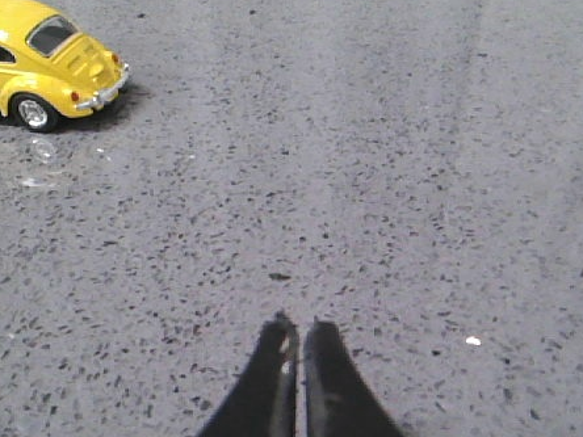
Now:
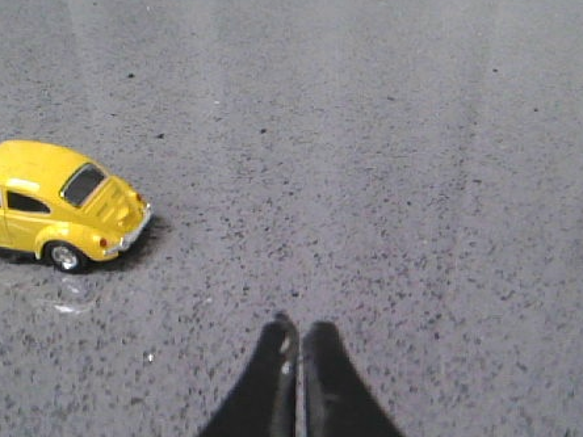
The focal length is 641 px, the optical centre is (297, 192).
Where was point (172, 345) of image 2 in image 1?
[151, 196]
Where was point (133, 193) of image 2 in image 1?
[108, 53]
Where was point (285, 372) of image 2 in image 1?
on the gripper
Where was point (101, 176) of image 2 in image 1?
[73, 31]
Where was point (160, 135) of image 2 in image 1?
[141, 15]
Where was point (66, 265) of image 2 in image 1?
[35, 124]
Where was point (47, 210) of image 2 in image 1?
[13, 59]
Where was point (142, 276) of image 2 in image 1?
[119, 136]
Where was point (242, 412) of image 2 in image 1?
on the gripper
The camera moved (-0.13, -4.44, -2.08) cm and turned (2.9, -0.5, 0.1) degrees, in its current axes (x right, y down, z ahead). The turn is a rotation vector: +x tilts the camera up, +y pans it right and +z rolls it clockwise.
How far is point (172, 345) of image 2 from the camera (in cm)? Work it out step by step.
Match in image 1: (151, 196)
Lens distortion: small
Without the rotation = (151, 196) rotated by (-2.9, 0.5, -0.1) degrees = (157, 229)
Shift in y = 229 − 345 = -116 px
Pixels from centre = 229 − 192 = 37 px
Depth = (focal length × move down − pixels from centre × move ahead) ÷ shift = (641 × (-4.44) − 37 × (-2.08)) ÷ (-116) = (-2846.04 − (-76.96)) ÷ (-116) = -2769.08 ÷ (-116) = 23.9 cm
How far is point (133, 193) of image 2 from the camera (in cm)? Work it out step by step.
Match in image 1: (108, 53)
Lens distortion: small
Without the rotation = (108, 53) rotated by (-2.9, 0.5, -0.1) degrees = (116, 87)
Shift in y = 87 − 193 = -106 px
Pixels from centre = 87 − 192 = -105 px
Depth = (focal length × move down − pixels from centre × move ahead) ÷ shift = (641 × (-4.44) − (-105) × (-2.08)) ÷ (-106) = (-2846.04 − 218.4) ÷ (-106) = -3064.44 ÷ (-106) = 28.9 cm
